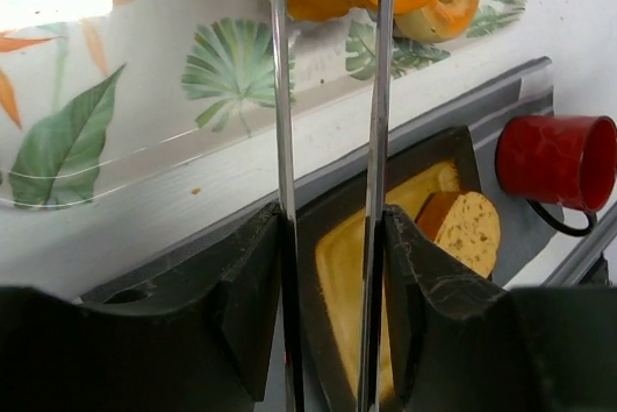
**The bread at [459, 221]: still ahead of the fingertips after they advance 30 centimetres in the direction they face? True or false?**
false

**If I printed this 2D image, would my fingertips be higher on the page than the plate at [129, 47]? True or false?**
false

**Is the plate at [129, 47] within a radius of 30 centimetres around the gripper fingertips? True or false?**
true

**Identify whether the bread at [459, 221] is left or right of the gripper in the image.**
right

